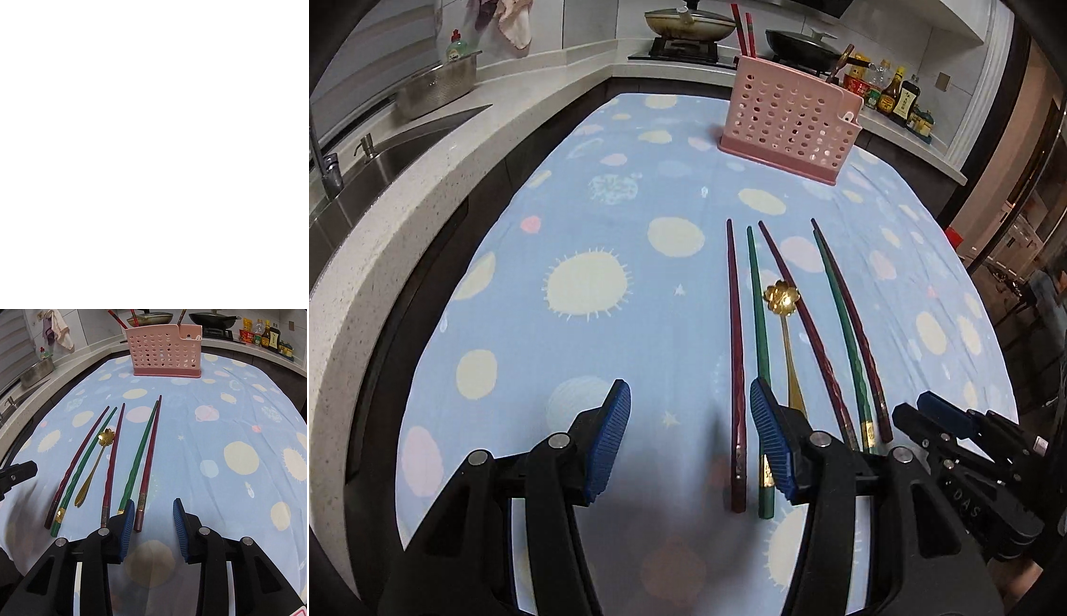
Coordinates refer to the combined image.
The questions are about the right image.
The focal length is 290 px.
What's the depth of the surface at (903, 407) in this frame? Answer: Around 0.149 m.
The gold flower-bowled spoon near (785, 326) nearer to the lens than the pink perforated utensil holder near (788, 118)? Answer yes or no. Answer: yes
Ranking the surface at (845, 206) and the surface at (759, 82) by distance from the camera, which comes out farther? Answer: The surface at (845, 206) sits farther back.
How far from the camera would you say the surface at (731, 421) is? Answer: I'd say 0.162 m.
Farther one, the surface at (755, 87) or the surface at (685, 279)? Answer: The surface at (755, 87), by depth.
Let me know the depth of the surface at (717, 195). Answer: Estimated at 0.291 m.
